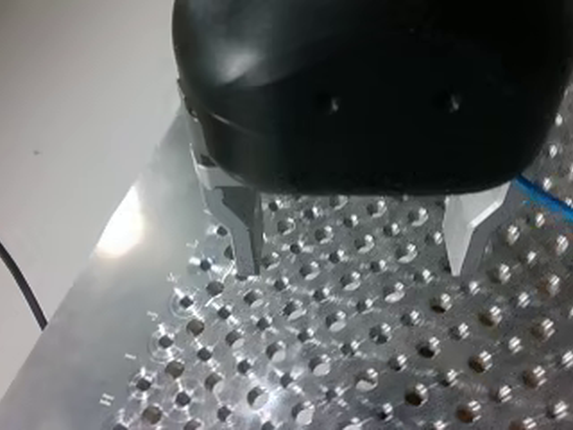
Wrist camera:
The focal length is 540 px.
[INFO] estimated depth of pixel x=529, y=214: 23.7 centimetres
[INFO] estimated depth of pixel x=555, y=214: 23.4 centimetres
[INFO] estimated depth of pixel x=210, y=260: 26.2 centimetres
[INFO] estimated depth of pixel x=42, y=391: 24.3 centimetres
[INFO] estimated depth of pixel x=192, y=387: 22.9 centimetres
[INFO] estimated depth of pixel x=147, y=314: 25.3 centimetres
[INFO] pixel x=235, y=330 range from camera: 23.9 centimetres
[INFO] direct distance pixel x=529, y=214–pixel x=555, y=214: 1.1 centimetres
